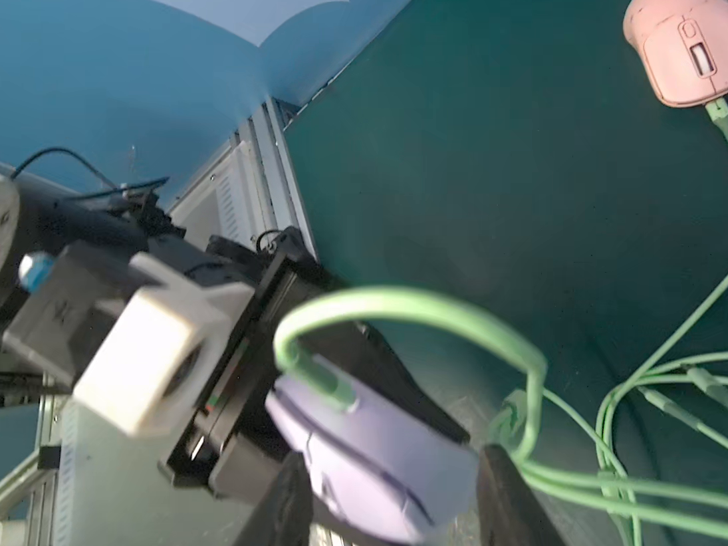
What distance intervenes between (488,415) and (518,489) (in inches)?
10.37

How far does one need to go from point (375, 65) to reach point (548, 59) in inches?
8.24

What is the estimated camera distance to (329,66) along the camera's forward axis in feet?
1.983

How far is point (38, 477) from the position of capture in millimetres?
688

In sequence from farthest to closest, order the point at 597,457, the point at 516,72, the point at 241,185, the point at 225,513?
the point at 241,185 > the point at 225,513 > the point at 516,72 > the point at 597,457

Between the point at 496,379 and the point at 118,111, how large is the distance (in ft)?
1.808

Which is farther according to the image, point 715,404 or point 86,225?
point 715,404

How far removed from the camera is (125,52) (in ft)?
1.709

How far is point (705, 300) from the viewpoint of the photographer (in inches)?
10.38

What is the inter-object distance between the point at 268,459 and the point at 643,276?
255 millimetres

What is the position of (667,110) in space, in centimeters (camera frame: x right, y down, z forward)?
(22.0, -11.0, 30.5)

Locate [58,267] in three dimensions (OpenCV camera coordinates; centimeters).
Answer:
(-9.5, -0.3, 14.4)

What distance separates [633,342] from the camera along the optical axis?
0.934 ft

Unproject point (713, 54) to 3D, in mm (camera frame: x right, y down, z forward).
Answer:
(228, -133, 270)

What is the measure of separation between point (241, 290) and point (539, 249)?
0.234 metres

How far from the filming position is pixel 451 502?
0.494ft

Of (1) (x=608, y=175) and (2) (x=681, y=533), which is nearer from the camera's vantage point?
(2) (x=681, y=533)

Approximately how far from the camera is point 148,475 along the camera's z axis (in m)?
0.552

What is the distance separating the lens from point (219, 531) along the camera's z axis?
461mm

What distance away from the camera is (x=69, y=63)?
0.515m

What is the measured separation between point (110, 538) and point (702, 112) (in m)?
0.708

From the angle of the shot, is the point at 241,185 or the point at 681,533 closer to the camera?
the point at 681,533

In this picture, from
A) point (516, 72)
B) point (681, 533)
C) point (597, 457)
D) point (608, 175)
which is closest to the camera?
point (681, 533)
